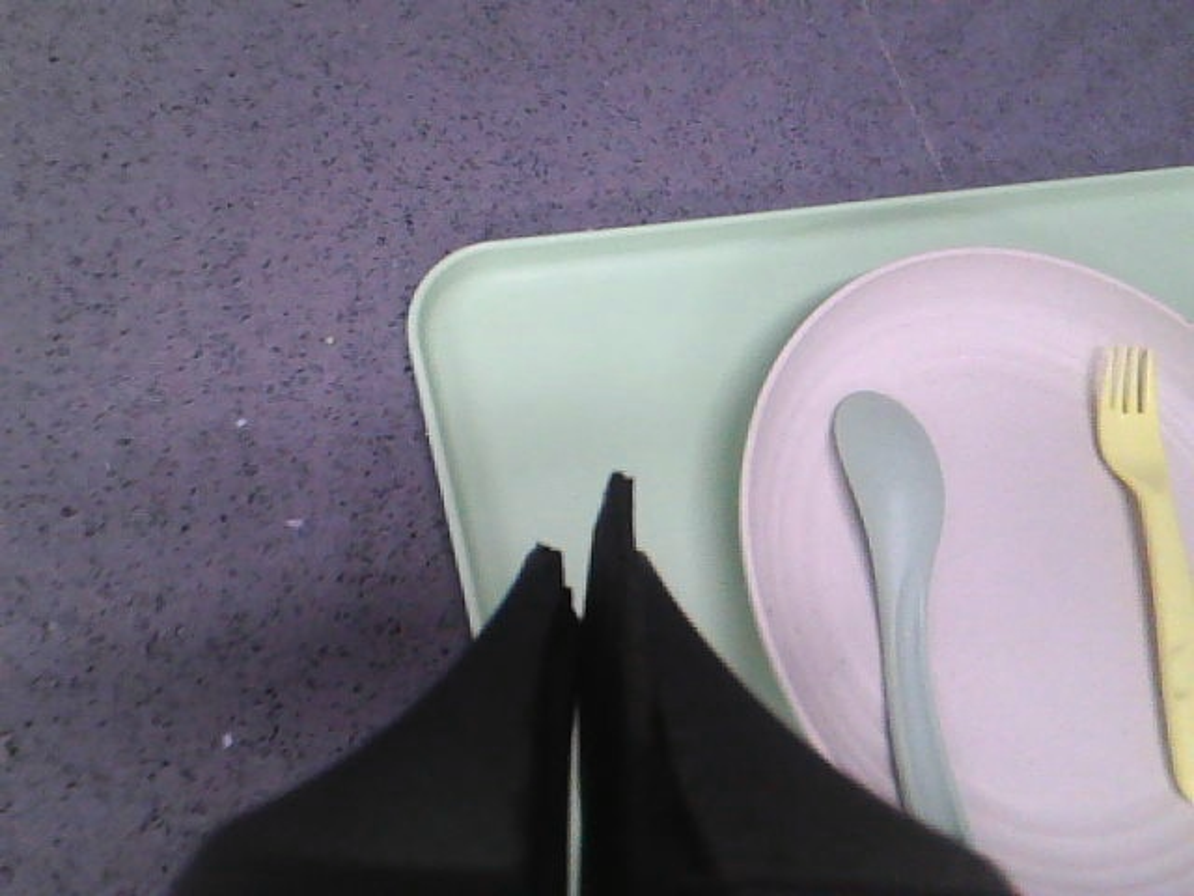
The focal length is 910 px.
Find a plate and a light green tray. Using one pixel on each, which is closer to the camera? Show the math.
Plate: at (984, 336), depth ≈ 34.8 cm
Light green tray: at (579, 355), depth ≈ 30.9 cm
Compare the depths: 30.9 < 34.8
Closer to the camera: light green tray
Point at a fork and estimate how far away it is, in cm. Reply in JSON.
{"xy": [1129, 409], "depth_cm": 34.7}
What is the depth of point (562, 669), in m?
0.10
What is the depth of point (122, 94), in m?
0.32
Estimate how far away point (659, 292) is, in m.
0.33
